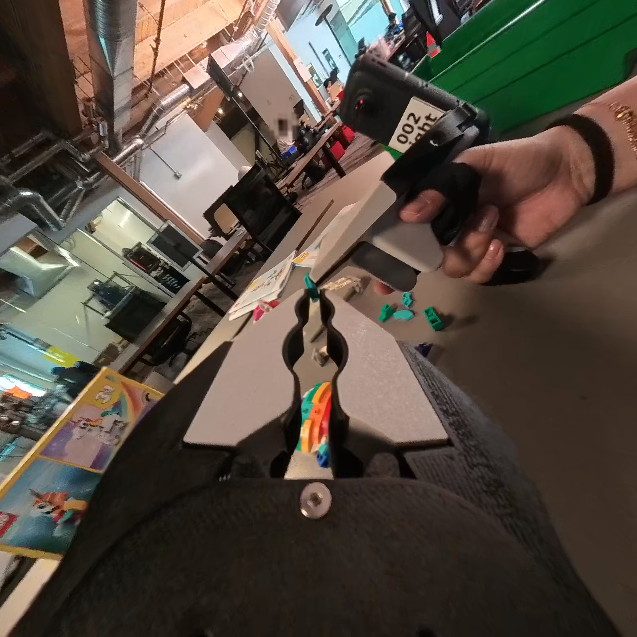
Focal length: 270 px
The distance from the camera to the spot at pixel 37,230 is 12.6 ft.
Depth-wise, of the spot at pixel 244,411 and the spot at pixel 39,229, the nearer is the spot at pixel 244,411.
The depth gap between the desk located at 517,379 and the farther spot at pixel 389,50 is 11.5 ft.
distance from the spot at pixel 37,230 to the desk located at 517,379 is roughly 18.7 ft
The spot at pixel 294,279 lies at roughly 1.7 ft from the camera.
